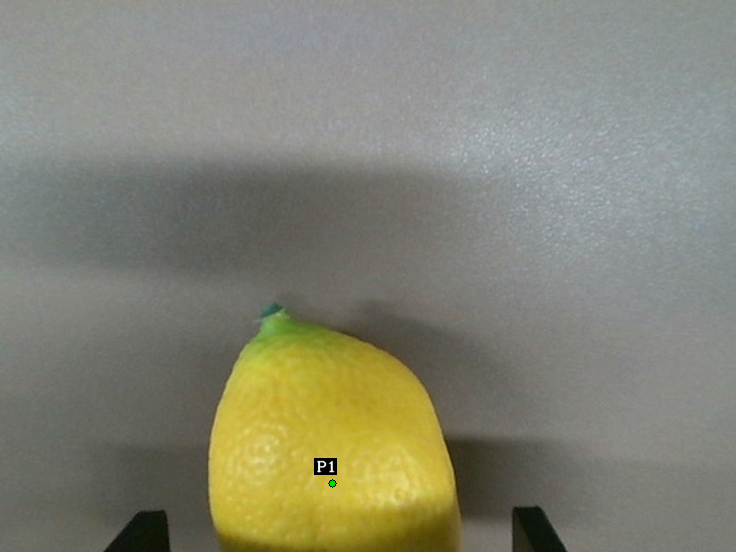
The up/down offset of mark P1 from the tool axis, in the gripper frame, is 26 millimetres up.
